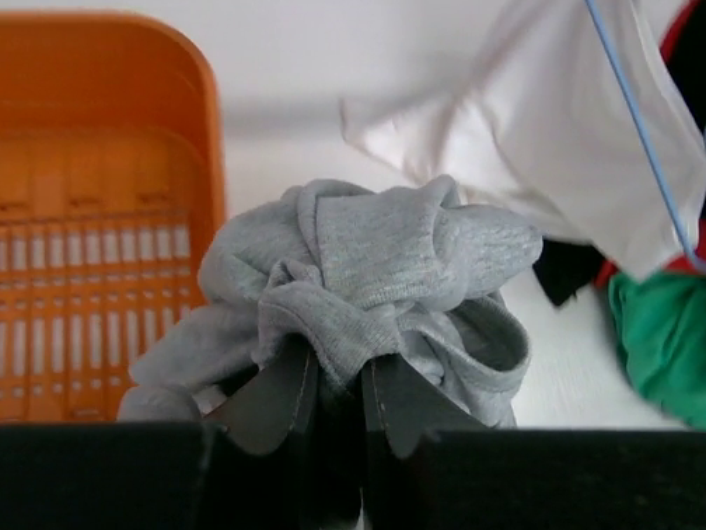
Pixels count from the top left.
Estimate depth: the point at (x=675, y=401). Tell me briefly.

Close to 21.6 inches.

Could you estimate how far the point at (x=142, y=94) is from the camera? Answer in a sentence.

That's 19.3 inches.

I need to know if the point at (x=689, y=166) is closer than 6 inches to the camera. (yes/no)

no

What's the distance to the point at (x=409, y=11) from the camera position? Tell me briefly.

26.4 inches from the camera.

